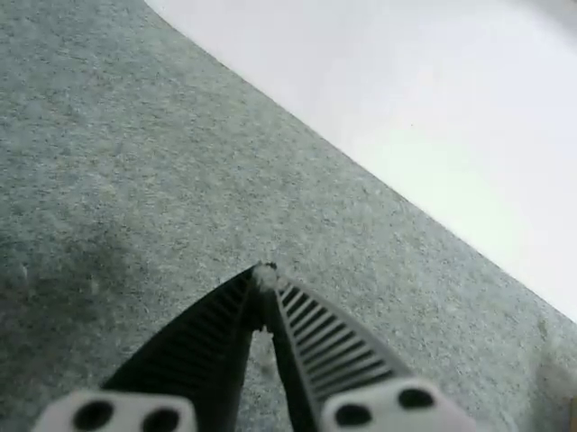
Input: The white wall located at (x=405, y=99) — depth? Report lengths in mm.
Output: approx. 421 mm
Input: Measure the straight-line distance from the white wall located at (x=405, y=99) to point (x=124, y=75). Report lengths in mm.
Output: approx. 279 mm
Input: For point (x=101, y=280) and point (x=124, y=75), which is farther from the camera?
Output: point (x=124, y=75)
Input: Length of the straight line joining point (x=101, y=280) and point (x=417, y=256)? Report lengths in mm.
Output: approx. 285 mm
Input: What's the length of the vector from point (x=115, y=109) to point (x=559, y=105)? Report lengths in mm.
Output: approx. 394 mm
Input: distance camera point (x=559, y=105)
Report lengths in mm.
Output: approx. 369 mm
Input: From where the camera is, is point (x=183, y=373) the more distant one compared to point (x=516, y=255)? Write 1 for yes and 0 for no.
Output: 0
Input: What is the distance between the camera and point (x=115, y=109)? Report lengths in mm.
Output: approx. 350 mm
